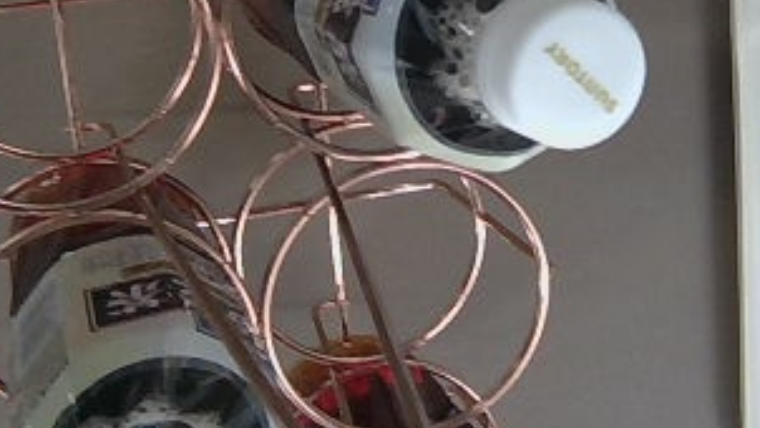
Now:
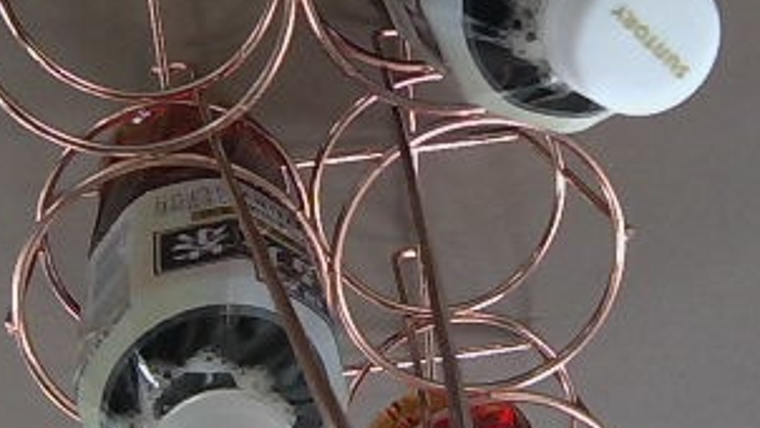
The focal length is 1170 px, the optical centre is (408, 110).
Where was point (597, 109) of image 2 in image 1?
moved
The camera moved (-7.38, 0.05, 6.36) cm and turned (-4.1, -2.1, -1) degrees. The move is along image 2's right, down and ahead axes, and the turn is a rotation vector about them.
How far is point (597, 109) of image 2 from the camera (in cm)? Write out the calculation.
In image 1: it moved, so can't triangulate
Estimated depth: about 24.7 cm
